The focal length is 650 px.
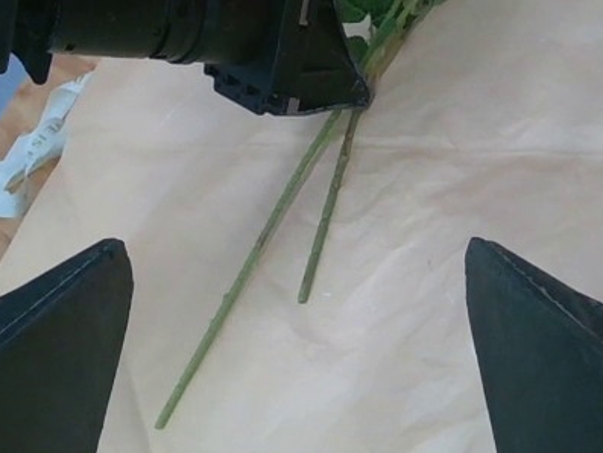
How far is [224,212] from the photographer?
44.8cm

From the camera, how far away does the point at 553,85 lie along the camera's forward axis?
34.8cm

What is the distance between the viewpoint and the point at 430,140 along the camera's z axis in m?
0.378

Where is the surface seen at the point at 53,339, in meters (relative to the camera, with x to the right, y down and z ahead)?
(-0.040, 0.018, 0.106)

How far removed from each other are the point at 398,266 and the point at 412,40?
5.96 inches

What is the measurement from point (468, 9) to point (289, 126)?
13.9 centimetres

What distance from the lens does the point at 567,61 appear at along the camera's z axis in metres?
0.349

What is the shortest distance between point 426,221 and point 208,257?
15.5 centimetres

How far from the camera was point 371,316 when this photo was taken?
361 millimetres

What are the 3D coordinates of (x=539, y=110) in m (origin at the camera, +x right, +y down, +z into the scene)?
(0.129, -0.063, 0.348)

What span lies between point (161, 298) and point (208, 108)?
5.79 inches

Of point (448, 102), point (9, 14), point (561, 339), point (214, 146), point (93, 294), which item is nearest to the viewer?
point (561, 339)

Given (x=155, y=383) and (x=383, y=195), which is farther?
(x=155, y=383)

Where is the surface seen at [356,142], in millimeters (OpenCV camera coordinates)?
(34, -53, 407)

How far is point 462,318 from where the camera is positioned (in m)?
0.332

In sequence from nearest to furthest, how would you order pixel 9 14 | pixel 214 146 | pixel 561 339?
1. pixel 561 339
2. pixel 9 14
3. pixel 214 146

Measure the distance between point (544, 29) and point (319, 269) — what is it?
189mm

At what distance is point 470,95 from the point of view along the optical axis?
375mm

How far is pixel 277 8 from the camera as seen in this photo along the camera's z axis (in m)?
0.309

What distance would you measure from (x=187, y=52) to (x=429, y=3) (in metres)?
0.185

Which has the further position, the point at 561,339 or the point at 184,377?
the point at 184,377

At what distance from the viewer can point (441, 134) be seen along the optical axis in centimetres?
37.7
